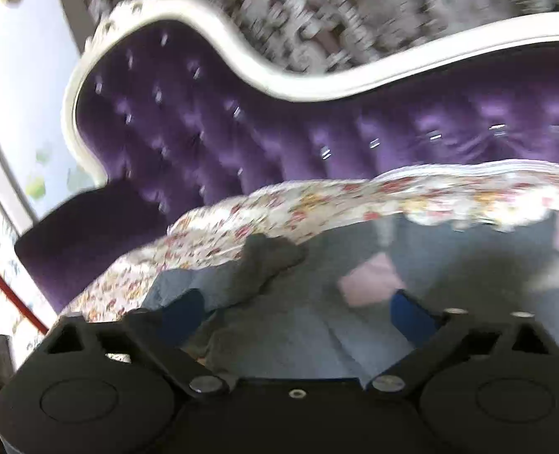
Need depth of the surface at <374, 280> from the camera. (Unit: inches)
10.2 in

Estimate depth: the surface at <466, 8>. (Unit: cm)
26.8 cm

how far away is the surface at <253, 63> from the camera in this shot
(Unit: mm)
509 mm

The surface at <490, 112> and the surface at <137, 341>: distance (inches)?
15.9 in

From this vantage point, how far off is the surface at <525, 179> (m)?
0.264 m

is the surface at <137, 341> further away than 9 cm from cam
nope

